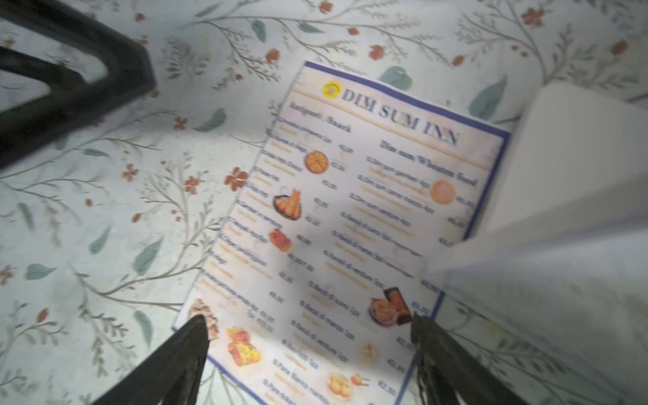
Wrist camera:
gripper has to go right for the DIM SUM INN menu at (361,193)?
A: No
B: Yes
B
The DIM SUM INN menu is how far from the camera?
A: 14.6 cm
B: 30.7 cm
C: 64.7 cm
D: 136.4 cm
A
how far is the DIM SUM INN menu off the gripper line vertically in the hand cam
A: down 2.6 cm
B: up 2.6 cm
B
